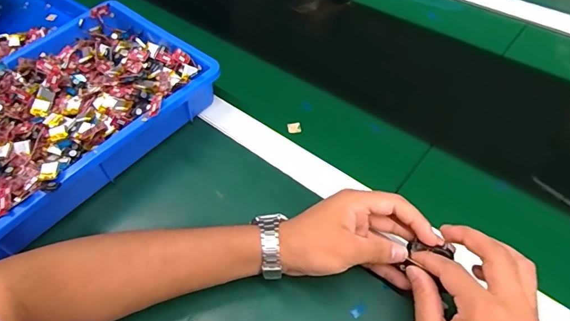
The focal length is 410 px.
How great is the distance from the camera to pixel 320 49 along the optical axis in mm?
1191

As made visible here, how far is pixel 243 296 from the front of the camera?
1.262 feet

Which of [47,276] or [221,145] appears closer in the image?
[47,276]

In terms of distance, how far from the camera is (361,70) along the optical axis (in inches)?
47.28

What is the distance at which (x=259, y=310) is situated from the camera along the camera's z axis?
0.381 metres

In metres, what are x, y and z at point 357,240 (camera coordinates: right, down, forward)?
(0.059, 0.067, 0.359)

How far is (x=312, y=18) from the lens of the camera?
3.739 ft

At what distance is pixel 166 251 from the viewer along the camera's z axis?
0.347 metres

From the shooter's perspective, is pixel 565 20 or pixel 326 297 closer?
pixel 326 297

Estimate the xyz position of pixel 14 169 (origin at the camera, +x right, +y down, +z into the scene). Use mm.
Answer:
(-274, 10, 391)

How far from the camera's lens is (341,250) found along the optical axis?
1.168ft

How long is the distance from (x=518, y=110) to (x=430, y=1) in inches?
18.27

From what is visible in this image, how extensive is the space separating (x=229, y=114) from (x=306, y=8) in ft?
2.218

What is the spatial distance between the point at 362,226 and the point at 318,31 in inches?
34.99

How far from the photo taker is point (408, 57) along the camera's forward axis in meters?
1.139

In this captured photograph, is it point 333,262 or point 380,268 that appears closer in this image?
point 333,262

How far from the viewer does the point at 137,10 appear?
162.6cm

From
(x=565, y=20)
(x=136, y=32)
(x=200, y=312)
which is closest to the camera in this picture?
(x=200, y=312)

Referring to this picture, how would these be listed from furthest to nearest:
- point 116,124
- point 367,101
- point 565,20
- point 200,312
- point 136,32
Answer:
point 367,101
point 565,20
point 136,32
point 116,124
point 200,312

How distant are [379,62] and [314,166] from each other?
636 mm

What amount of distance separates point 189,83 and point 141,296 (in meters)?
0.239

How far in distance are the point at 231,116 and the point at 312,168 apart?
0.158 m

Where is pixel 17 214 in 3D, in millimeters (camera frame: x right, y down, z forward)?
(-258, 52, 372)
